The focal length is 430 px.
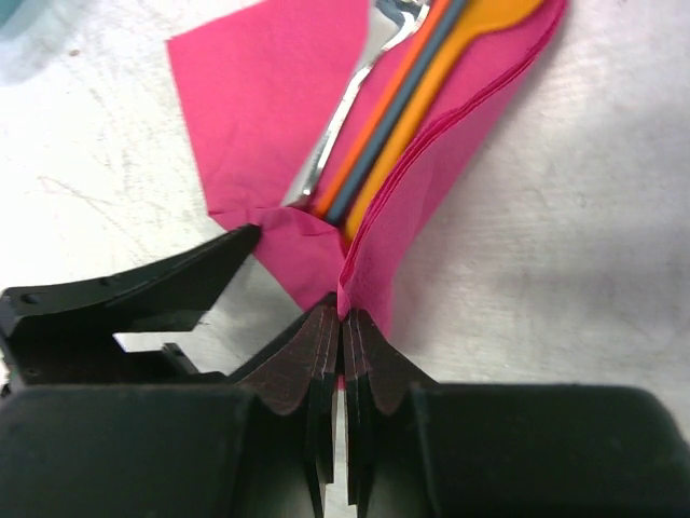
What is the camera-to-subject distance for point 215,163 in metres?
0.25

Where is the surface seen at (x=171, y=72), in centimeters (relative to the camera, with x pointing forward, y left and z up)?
(24.9, 10.1, 10.9)

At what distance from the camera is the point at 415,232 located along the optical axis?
192 millimetres

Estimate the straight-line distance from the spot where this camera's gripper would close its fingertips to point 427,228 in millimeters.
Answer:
70

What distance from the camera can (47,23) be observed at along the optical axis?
0.974 feet

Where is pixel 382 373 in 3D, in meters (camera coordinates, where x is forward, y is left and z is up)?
(0.085, -0.008, -0.023)

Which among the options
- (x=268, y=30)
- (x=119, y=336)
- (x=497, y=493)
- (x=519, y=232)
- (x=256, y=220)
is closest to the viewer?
(x=497, y=493)

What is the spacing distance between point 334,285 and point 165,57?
169 millimetres

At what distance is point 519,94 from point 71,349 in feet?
0.71

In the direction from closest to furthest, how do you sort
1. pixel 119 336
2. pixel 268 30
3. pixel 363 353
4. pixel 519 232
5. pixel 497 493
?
1. pixel 497 493
2. pixel 363 353
3. pixel 519 232
4. pixel 268 30
5. pixel 119 336

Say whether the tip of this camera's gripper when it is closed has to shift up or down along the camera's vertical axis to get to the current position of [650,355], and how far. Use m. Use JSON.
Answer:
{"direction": "down", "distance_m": 0.019}

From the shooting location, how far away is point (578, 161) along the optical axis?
0.16 metres

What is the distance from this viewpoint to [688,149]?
14.1 centimetres

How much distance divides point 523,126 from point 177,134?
199 millimetres

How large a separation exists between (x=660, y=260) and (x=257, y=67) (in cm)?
19.8

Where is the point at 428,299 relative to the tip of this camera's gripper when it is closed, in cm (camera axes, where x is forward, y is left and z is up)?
(5.5, -4.4, -0.1)

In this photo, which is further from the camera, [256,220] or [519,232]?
[256,220]

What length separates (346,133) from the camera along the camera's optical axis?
0.653ft

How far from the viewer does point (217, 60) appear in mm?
229

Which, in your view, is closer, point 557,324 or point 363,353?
point 363,353

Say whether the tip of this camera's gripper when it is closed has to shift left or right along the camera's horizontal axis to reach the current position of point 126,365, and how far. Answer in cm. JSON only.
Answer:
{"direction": "left", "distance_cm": 9.9}

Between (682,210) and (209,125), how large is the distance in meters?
0.23

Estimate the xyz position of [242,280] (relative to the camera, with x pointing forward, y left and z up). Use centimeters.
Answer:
(26.6, 6.3, -1.4)

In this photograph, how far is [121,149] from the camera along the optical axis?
293mm

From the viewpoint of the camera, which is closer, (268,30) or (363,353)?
(363,353)

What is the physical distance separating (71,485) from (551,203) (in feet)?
0.57

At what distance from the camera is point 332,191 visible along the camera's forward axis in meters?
0.21
